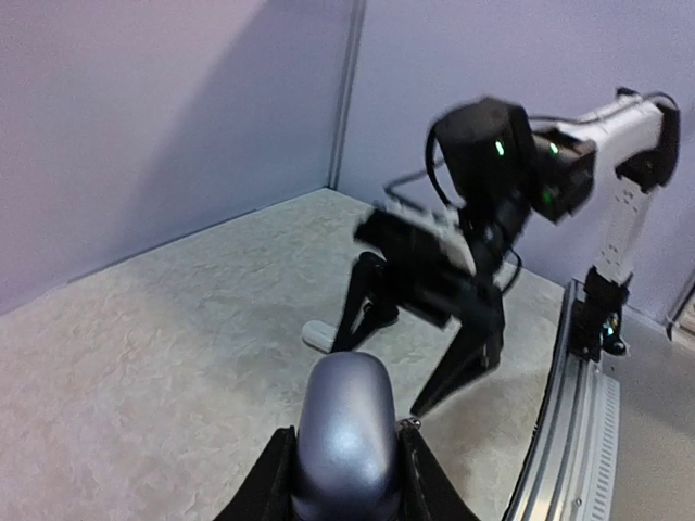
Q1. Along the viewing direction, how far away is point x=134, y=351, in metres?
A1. Depth: 0.432 m.

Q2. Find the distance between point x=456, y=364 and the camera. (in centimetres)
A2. Looks like 22.5 cm.

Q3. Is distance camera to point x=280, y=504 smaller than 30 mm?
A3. no

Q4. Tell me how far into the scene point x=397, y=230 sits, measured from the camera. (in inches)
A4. Depth: 7.8 in.

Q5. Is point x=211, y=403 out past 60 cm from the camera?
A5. no

